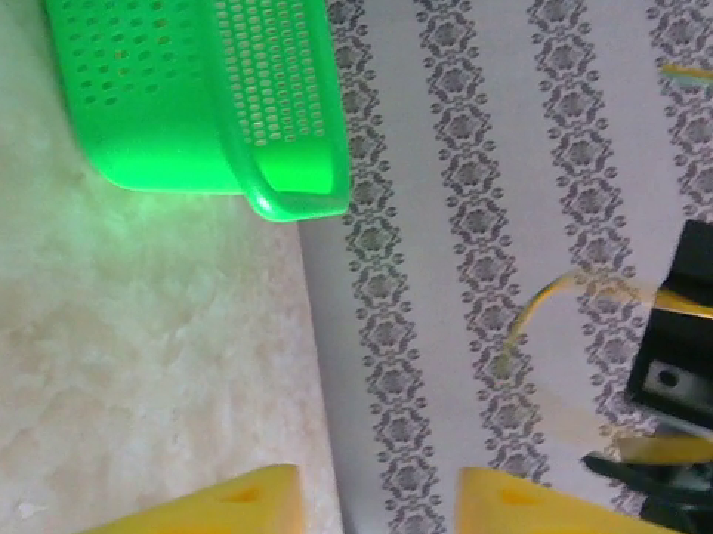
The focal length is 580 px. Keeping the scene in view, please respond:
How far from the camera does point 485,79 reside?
718 millimetres

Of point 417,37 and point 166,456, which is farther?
point 417,37

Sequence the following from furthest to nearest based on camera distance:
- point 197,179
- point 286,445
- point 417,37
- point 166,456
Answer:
point 417,37
point 286,445
point 166,456
point 197,179

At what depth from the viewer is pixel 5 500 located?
21.6cm

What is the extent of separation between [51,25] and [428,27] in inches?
21.50

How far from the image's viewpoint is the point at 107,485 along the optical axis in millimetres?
273

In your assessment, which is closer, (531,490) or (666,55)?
(531,490)

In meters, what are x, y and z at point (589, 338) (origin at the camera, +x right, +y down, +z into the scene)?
(0.275, 0.084, 0.675)

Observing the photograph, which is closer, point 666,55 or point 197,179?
point 197,179

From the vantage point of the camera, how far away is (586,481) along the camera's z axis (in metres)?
0.665

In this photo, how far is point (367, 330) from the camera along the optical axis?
72.7 cm

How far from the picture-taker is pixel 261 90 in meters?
0.479

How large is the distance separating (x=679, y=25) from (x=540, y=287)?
1.142 ft

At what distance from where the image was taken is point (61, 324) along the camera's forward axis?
0.263 m

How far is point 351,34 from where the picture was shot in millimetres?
756

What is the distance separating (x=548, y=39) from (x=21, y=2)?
601 mm

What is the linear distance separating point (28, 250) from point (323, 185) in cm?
25.2

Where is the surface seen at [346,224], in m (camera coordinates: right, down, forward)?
(-0.012, -0.054, 0.742)

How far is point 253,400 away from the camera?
460mm

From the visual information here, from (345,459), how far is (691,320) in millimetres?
594

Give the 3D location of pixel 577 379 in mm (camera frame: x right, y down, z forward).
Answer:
(261, 133, 675)

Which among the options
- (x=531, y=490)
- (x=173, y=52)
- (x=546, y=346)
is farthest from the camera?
(x=546, y=346)

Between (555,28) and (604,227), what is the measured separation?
249mm
